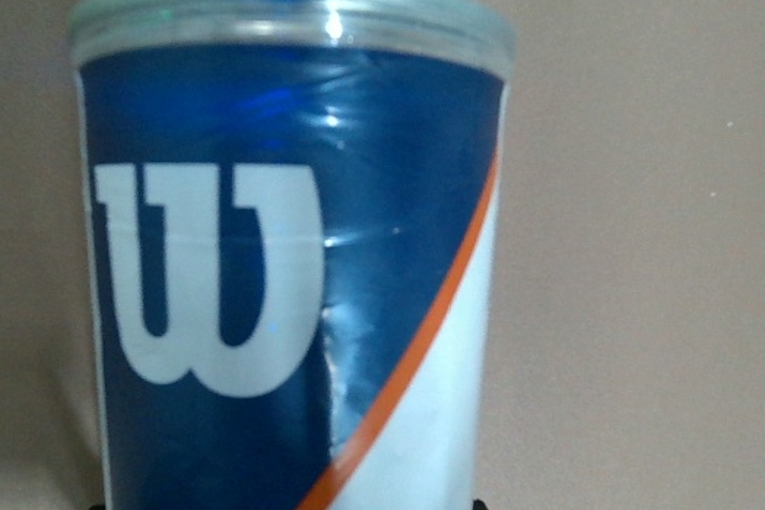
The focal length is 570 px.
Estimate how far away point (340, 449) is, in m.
0.09
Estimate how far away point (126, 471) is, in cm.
10.2
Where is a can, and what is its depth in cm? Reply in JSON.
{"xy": [289, 126], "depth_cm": 8.3}
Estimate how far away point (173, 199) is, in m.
0.09
